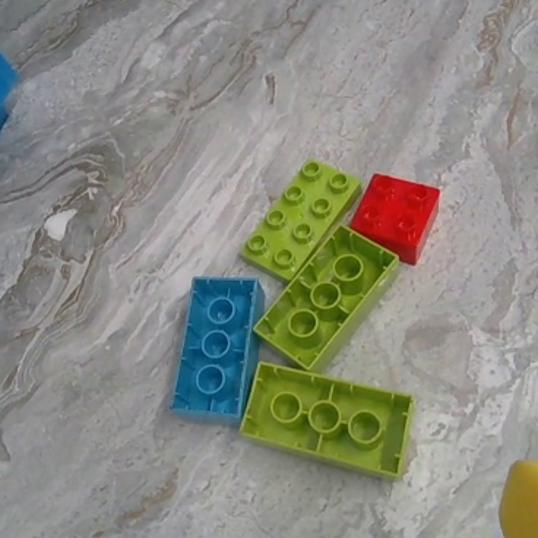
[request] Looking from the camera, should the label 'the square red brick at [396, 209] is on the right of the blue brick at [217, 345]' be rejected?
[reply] no
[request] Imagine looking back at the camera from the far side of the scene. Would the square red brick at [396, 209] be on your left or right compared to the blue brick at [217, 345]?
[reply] left
